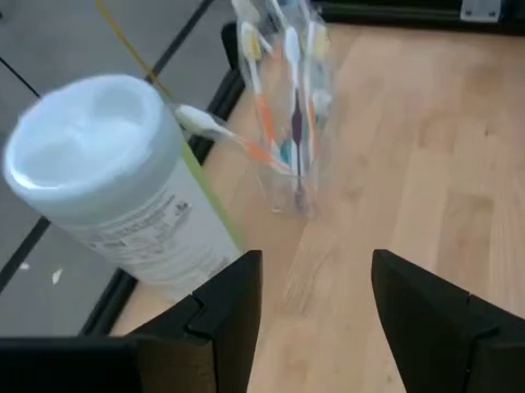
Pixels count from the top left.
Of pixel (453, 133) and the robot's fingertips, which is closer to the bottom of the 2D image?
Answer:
The robot's fingertips.
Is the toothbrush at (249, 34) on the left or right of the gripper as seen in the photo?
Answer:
Left.
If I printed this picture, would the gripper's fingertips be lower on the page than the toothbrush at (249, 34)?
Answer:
Yes.
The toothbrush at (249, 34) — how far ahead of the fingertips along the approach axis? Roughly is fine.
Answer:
25cm.
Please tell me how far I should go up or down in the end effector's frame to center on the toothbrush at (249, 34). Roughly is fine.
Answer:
Up: 9cm.
